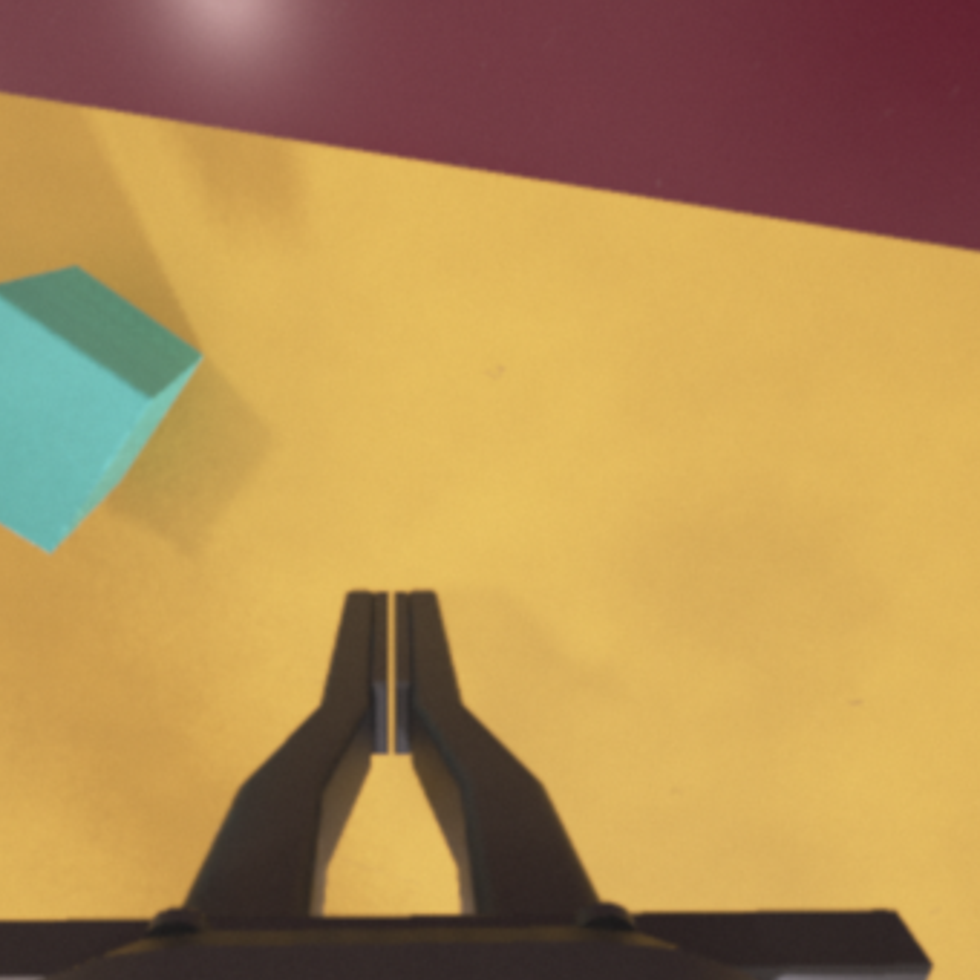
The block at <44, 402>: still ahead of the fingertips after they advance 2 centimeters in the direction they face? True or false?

false

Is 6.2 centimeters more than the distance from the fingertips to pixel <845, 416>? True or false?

false

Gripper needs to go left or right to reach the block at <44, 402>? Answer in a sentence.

Relative to my fingers, the block at <44, 402> is on my left.

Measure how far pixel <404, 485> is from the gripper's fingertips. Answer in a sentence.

The separation between the fingertips and pixel <404, 485> measures 4.2 centimeters.

